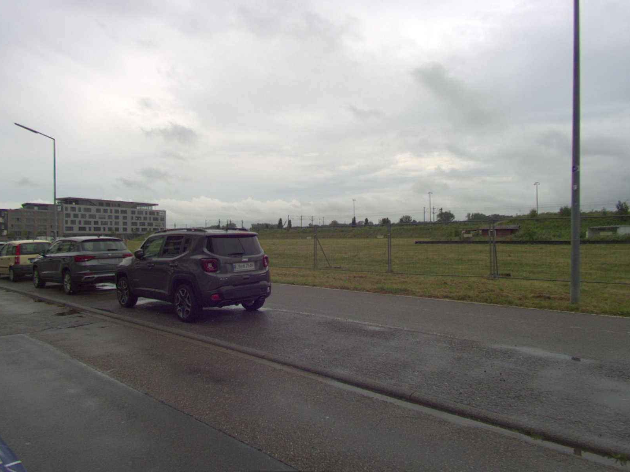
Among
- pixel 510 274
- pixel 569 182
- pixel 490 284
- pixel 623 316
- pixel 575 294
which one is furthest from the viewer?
pixel 510 274

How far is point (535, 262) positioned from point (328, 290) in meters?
11.7

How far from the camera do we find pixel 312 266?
1693 cm

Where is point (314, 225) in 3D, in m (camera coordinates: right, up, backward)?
(-0.03, 0.42, -16.87)

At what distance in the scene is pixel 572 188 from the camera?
8149 millimetres

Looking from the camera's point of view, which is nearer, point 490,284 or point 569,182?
point 569,182

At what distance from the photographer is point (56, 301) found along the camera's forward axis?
977 centimetres

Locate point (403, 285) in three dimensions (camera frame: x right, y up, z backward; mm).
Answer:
(2317, -1267, -10476)

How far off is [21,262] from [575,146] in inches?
685

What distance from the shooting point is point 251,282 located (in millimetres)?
7217

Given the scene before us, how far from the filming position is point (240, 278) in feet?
23.1

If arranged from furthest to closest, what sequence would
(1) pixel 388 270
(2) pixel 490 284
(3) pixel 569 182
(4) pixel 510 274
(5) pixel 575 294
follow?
1. (1) pixel 388 270
2. (4) pixel 510 274
3. (2) pixel 490 284
4. (5) pixel 575 294
5. (3) pixel 569 182

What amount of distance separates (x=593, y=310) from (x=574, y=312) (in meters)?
0.36

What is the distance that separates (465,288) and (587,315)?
2.95m

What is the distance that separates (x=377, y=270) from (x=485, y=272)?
4125 millimetres

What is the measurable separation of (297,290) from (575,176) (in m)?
6.70

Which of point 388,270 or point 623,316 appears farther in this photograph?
point 388,270

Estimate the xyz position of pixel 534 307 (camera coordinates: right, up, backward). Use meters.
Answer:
(4.14, -1.33, -7.70)

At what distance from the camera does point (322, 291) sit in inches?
405

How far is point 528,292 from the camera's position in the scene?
901 cm

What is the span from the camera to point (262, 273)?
7.36 metres

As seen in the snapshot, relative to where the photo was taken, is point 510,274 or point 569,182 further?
point 510,274

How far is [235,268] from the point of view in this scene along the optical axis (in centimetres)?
709
